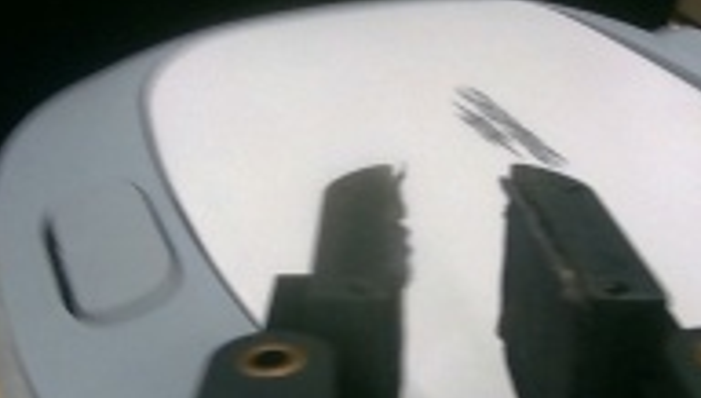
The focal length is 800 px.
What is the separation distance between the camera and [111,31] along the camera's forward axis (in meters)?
1.144

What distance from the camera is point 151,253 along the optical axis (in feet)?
0.517

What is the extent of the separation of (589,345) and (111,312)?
0.098 metres

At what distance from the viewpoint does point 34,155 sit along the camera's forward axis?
188 millimetres

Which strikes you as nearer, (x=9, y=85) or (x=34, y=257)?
(x=34, y=257)

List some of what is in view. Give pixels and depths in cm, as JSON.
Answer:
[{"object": "grey push button", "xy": [104, 250], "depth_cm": 15.9}]

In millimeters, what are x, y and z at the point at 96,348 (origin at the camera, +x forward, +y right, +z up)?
(141, -44, -26)

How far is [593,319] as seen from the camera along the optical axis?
0.074 m

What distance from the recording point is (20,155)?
0.622ft

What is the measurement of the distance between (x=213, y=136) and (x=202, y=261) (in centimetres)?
4.8

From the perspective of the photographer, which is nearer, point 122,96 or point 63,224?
point 63,224

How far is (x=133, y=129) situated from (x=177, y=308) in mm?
66

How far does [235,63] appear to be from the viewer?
0.736 ft

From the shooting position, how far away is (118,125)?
19.5 centimetres

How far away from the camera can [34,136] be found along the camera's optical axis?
0.195m

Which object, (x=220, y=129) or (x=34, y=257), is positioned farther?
(x=220, y=129)

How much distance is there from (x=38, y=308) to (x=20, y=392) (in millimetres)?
19

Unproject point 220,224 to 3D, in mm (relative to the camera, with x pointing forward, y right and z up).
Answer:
(167, -27, -5)
